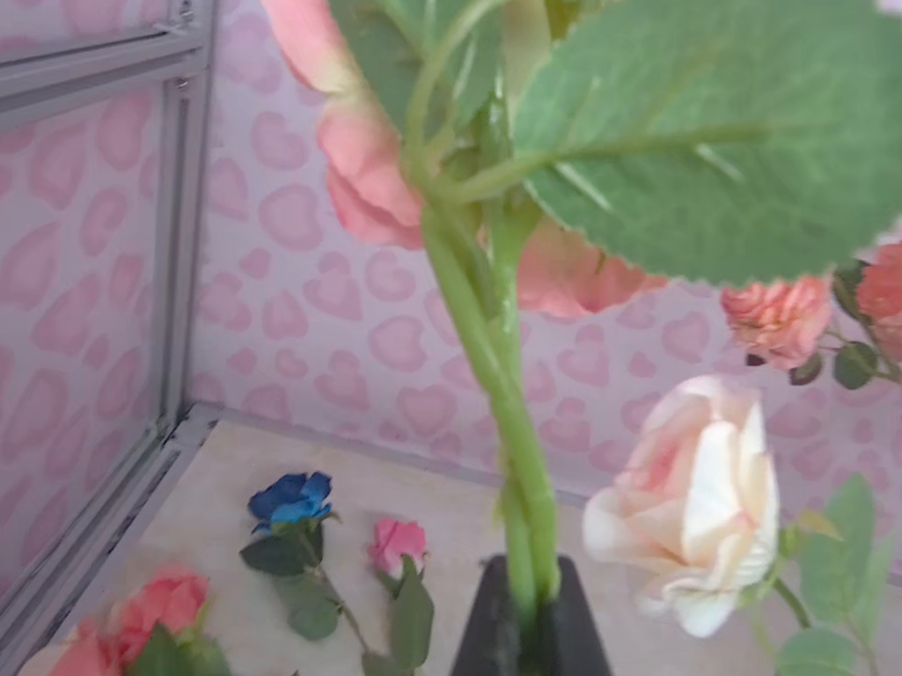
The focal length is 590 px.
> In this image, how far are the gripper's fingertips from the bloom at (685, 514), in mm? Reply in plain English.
The gap is 119 mm.
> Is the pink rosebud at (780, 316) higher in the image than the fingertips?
Yep.
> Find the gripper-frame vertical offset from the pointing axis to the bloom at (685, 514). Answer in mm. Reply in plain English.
It's 75 mm down.
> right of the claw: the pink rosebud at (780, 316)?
Yep
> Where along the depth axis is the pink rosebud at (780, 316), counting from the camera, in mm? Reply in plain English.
Its depth is about 346 mm.
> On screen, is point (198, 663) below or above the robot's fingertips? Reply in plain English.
Point (198, 663) appears below the robot's fingertips in the image.
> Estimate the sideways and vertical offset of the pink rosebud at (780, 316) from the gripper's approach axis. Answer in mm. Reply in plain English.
It's 147 mm right and 100 mm down.
